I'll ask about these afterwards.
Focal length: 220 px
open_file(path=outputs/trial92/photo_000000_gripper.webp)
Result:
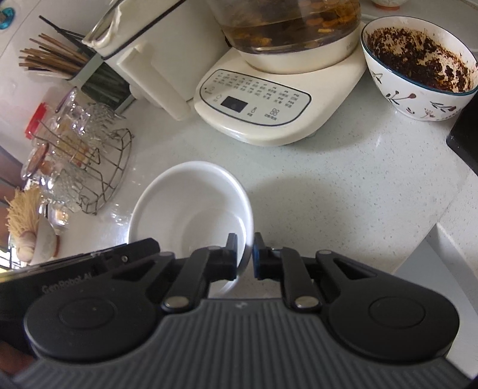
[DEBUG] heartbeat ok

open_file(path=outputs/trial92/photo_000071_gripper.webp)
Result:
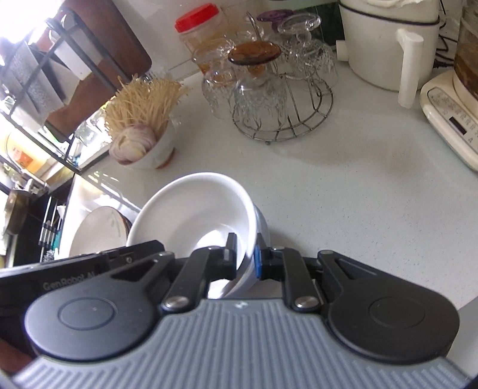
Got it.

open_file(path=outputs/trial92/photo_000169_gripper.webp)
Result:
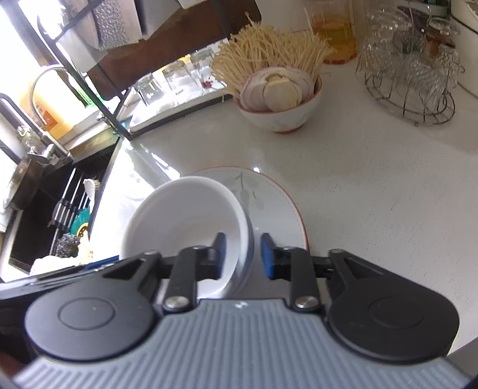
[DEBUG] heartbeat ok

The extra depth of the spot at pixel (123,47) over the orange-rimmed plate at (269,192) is 0.13 metres.
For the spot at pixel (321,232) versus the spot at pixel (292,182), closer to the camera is the spot at pixel (321,232).
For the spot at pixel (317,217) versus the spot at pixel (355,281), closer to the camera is the spot at pixel (355,281).
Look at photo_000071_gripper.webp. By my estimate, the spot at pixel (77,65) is 0.28 metres from the camera.
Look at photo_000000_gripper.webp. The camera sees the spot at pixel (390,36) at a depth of 0.15 metres.
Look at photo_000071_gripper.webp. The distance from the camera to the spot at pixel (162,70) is 0.42 metres.
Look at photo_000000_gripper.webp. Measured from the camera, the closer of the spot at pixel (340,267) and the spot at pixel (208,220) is the spot at pixel (340,267).
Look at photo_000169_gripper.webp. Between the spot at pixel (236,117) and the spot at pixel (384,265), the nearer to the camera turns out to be the spot at pixel (384,265).
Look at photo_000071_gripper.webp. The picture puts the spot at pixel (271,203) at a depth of 0.27 metres.
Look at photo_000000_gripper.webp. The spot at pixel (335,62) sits 0.17 metres from the camera.
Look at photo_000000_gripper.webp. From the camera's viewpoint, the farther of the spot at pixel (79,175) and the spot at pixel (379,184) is the spot at pixel (79,175).
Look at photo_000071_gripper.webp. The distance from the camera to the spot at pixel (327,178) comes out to 0.25 metres.
